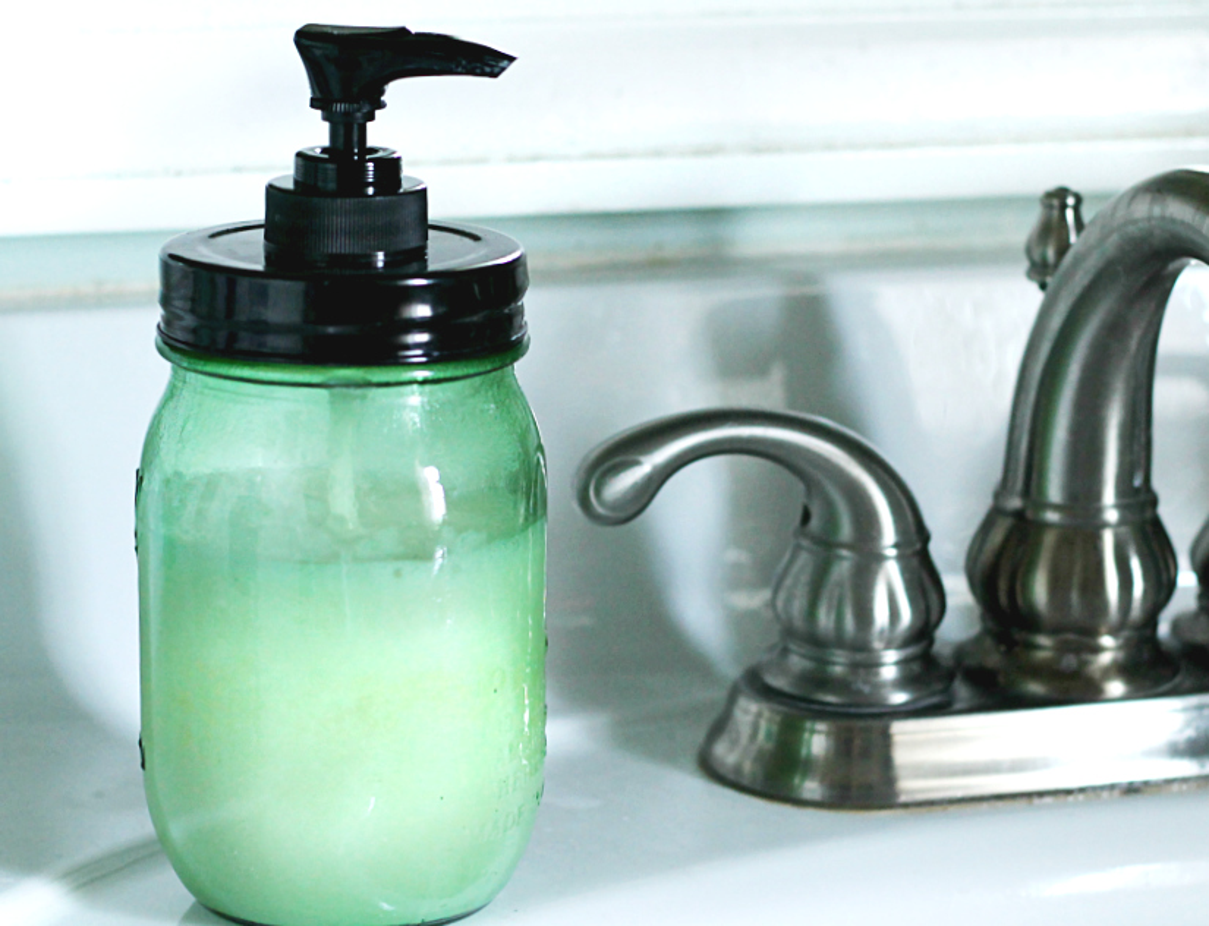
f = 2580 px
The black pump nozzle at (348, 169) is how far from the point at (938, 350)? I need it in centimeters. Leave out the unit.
21.6
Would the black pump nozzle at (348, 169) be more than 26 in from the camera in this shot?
no
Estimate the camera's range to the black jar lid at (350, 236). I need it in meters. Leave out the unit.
0.496
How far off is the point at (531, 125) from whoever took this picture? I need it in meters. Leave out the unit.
0.654
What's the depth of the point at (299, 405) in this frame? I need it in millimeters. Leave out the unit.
506
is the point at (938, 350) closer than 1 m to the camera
yes
